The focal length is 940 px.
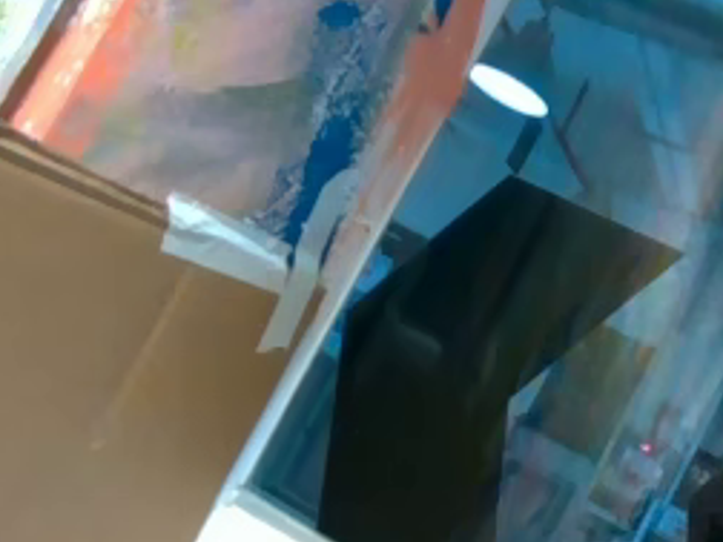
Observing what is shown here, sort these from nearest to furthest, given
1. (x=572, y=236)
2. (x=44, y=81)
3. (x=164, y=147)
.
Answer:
(x=44, y=81) → (x=164, y=147) → (x=572, y=236)

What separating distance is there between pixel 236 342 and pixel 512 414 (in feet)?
0.914

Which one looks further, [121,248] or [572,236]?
[572,236]

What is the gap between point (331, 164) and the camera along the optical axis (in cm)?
90.7

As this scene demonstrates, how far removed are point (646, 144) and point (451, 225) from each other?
0.737ft

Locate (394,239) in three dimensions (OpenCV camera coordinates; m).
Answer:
(0.040, -0.034, 1.034)

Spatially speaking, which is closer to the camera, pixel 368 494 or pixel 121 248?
pixel 121 248

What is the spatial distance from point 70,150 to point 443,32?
1.434 feet

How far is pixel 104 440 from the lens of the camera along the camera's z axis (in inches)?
31.72

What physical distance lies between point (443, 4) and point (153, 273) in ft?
1.302

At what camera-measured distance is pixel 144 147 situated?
0.710m

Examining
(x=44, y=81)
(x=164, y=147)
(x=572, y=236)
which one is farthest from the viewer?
(x=572, y=236)

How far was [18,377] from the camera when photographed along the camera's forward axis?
2.307 ft

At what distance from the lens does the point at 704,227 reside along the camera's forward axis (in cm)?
90.1

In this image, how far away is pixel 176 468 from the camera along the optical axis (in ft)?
2.971

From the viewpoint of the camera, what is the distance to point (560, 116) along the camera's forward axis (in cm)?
98.8

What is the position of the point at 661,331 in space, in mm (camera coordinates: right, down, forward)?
(299, 60, 897)

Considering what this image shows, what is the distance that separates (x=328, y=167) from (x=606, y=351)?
0.326 metres

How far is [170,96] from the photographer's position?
710 millimetres

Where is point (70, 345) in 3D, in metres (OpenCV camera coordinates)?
(-0.205, 0.055, 0.727)

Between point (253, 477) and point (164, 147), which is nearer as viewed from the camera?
point (164, 147)

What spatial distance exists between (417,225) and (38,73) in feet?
1.594

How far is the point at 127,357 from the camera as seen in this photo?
78.6cm
